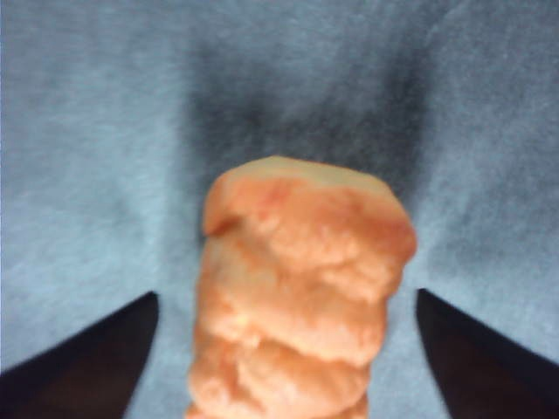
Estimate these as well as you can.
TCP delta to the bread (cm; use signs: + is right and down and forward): (0, -2, -3)
